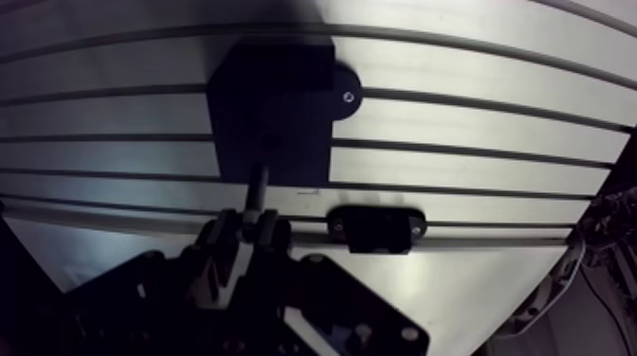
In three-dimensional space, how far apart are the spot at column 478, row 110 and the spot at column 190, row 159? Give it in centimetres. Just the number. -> 25.9
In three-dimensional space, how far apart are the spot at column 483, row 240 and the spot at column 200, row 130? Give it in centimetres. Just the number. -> 32.9
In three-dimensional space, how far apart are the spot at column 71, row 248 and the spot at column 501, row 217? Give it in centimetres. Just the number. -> 56.0
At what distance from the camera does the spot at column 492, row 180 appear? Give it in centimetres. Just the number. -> 32.6
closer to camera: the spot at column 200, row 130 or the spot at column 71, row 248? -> spot at column 200, row 130
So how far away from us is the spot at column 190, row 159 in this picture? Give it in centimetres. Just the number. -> 32.5
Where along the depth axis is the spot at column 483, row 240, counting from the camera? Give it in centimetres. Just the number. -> 39.0
